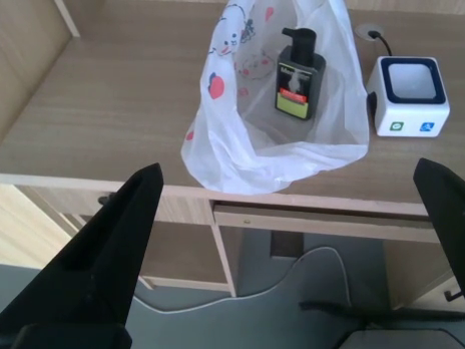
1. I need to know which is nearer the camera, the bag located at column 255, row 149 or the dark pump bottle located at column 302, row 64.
The bag.
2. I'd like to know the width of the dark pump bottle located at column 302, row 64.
65mm.
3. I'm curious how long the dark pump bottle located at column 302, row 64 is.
130mm.
